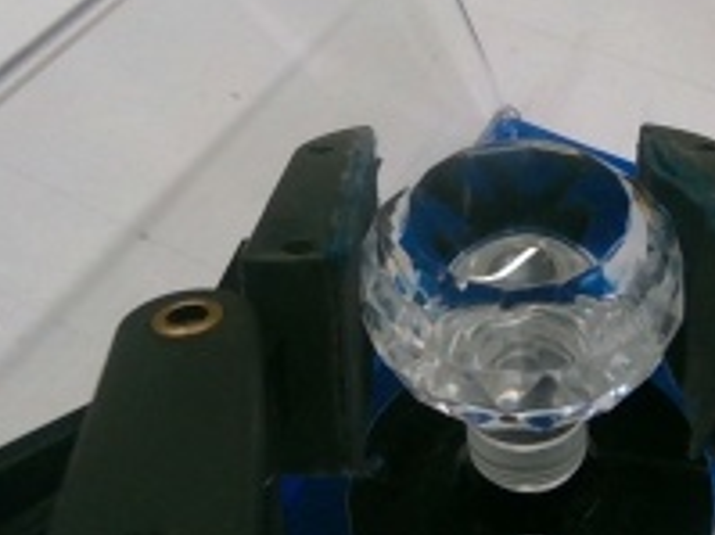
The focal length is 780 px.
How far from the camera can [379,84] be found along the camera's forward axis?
233 millimetres

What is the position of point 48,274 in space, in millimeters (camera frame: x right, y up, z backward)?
(-78, -2, -211)

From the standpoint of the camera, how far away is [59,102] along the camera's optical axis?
24.6cm

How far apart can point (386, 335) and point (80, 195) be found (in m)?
0.16

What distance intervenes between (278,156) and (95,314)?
0.06m

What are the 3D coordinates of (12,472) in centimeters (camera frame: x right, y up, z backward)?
(-3.1, -1.8, -7.5)

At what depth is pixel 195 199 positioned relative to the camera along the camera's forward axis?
8.60 inches

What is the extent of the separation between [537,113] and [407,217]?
136mm

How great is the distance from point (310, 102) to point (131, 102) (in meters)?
0.05

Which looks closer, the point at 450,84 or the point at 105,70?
the point at 450,84

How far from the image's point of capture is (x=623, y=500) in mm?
103

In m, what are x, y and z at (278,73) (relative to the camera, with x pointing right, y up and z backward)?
(-0.023, 0.059, -0.241)

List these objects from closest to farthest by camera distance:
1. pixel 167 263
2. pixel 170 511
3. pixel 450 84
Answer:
pixel 170 511 → pixel 167 263 → pixel 450 84

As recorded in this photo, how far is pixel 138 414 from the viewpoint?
0.07 meters

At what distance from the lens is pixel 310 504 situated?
151 millimetres

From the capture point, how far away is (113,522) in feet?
0.19

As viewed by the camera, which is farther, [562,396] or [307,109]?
[307,109]

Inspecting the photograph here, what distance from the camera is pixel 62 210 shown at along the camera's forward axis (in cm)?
22.2

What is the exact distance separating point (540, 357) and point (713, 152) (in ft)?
0.13

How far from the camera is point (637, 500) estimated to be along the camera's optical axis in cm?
10.3

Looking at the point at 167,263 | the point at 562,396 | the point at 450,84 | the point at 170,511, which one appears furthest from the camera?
the point at 450,84

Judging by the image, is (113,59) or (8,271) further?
(113,59)
